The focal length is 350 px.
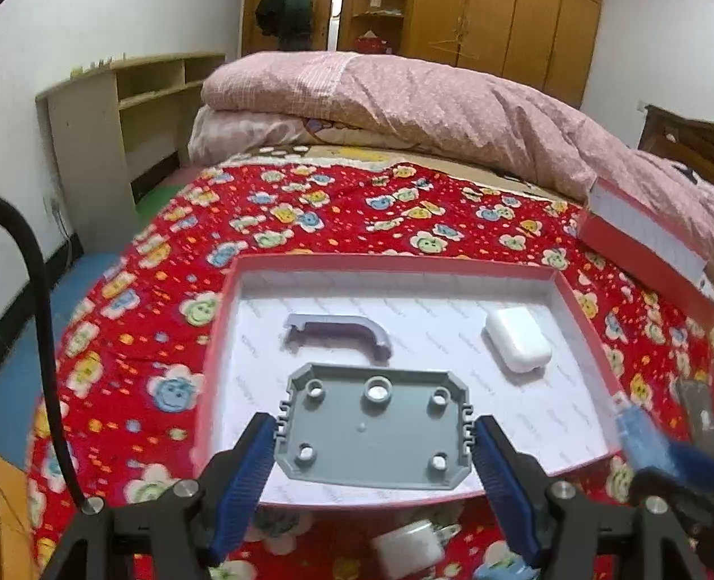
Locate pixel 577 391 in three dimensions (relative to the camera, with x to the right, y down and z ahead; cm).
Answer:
(17.4, 7.6, 22.4)

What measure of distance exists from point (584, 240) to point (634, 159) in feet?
1.65

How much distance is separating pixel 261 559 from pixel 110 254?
1454 millimetres

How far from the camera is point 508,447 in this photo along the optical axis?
86 millimetres

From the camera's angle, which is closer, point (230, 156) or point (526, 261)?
point (526, 261)

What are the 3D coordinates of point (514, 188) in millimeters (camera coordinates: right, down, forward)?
(312, -212, 626)

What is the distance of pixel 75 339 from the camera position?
8.77 inches

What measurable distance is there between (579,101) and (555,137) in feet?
8.39

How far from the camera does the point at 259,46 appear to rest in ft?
8.36

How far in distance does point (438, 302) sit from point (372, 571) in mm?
203

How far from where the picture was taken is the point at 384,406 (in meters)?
0.12

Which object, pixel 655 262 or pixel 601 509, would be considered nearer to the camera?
pixel 601 509

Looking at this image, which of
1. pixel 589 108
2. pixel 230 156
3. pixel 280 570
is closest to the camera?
pixel 280 570

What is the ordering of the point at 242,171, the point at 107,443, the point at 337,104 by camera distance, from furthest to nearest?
1. the point at 337,104
2. the point at 242,171
3. the point at 107,443

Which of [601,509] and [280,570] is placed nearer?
[601,509]

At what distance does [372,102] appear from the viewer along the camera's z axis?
64.2cm

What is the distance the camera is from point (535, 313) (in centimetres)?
27.9

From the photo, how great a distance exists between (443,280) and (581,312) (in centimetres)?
12.4

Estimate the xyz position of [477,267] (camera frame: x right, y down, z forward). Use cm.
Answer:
(9.9, -2.0, 27.4)

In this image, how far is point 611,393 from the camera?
20.0cm

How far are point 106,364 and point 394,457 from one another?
22.0 cm

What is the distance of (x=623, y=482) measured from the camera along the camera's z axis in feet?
0.56

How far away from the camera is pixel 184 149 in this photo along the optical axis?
186.5 cm
